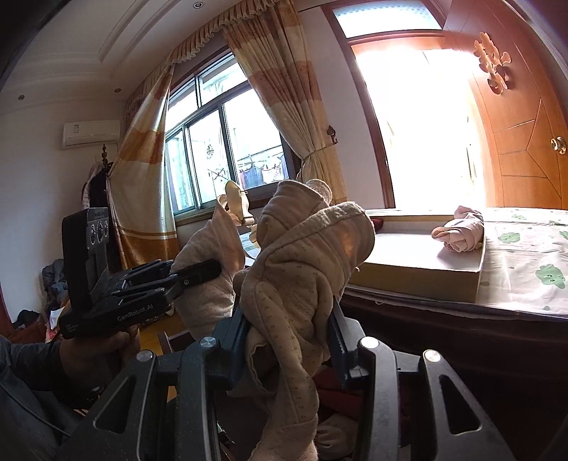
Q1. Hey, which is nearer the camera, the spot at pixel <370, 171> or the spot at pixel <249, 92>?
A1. spot at pixel <370, 171>

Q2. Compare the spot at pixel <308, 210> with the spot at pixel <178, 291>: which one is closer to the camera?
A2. spot at pixel <308, 210>

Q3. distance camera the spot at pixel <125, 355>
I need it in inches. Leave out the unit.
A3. 6.1

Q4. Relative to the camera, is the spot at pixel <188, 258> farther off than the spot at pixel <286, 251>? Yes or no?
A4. Yes.

